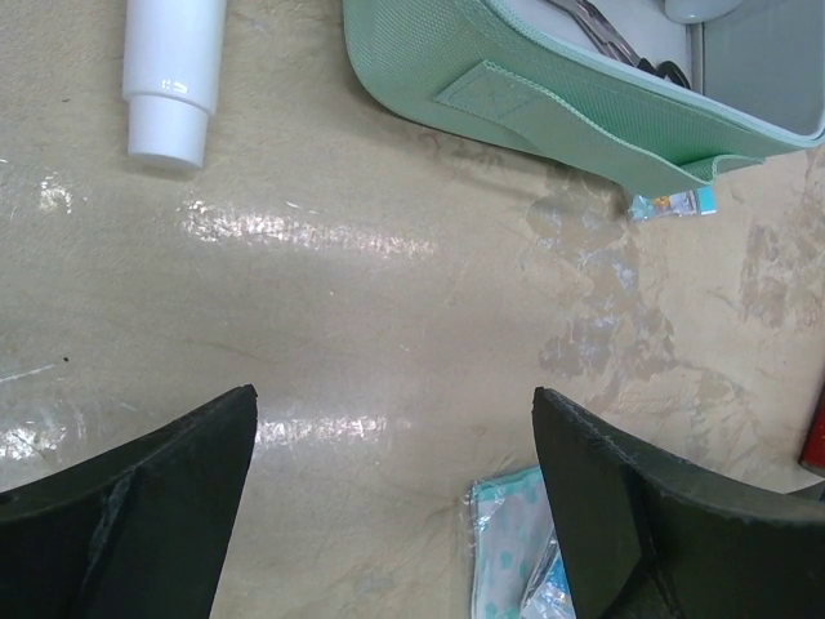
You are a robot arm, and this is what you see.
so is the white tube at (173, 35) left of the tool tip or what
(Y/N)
Y
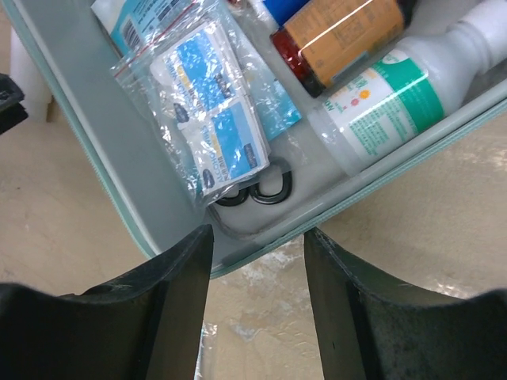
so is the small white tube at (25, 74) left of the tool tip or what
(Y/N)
Y
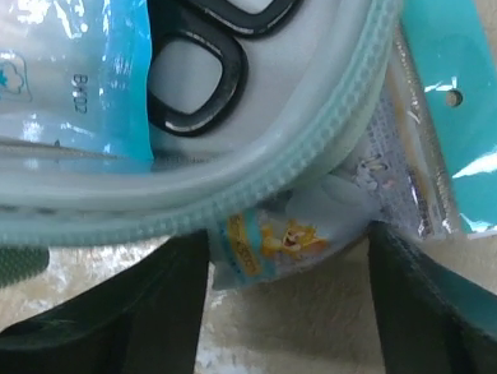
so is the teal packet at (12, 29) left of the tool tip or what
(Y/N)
Y
